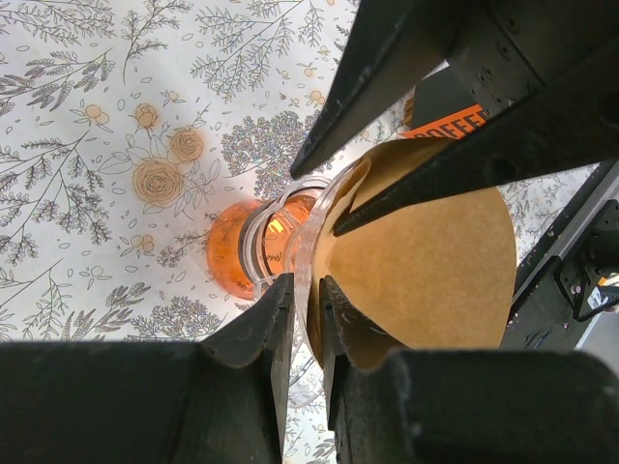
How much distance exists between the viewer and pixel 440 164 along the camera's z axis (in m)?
0.111

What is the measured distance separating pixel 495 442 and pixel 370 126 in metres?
0.408

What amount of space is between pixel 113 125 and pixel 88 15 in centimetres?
8.9

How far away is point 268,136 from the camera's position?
0.358 metres

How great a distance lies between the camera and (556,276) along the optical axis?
527 millimetres

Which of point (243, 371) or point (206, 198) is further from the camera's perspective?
point (206, 198)

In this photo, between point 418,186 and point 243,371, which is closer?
point 243,371

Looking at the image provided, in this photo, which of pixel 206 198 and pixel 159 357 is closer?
pixel 159 357

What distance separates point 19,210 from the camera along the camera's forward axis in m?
0.271

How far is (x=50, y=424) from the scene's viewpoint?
0.030m

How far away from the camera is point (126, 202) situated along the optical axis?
302 millimetres

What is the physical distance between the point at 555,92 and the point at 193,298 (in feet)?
0.972

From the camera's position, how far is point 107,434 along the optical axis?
29 mm

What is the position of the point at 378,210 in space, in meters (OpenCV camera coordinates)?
(0.024, -0.009, 0.136)

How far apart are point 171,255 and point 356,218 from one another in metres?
0.217

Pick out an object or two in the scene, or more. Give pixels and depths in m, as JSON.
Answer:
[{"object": "dripper", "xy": [227, 266], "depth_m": 0.324}, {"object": "coffee filter", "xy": [426, 261], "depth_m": 0.181}]

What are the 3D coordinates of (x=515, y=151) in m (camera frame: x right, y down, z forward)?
(0.051, -0.021, 0.093)

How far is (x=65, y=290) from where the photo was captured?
28.0 cm
